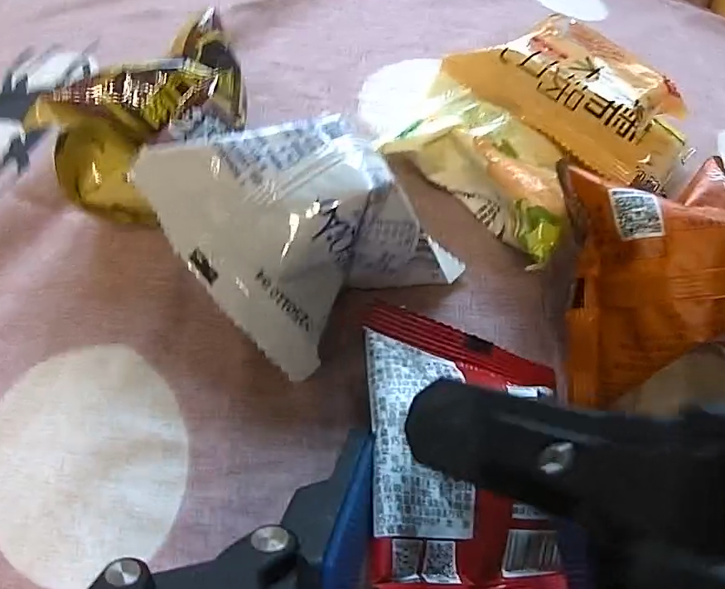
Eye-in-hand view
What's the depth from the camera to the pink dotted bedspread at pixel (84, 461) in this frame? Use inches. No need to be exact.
5 inches.

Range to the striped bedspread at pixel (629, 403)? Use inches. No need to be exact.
Not in the image.

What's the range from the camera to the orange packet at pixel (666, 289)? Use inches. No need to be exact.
5 inches.

